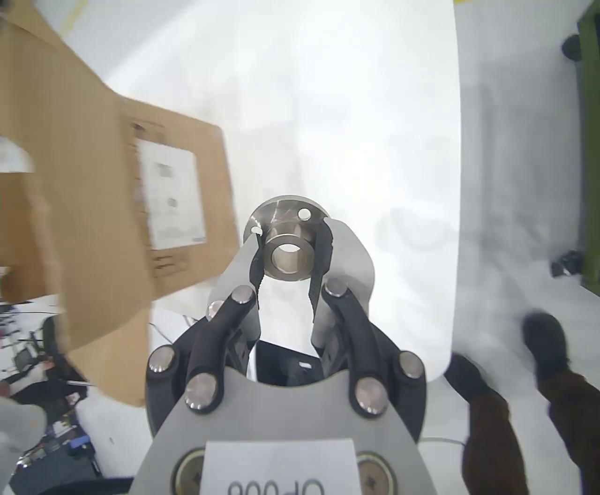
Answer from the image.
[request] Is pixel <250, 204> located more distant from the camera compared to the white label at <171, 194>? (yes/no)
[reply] Yes.
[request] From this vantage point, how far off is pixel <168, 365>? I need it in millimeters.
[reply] Its depth is about 68 mm.
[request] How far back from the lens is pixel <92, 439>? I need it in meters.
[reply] Its depth is about 3.461 m.
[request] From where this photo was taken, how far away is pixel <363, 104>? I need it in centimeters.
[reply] 25.2 cm, roughly.
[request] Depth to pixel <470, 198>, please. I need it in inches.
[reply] It's 28.3 in away.
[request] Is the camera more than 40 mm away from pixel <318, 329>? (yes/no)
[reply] Yes.
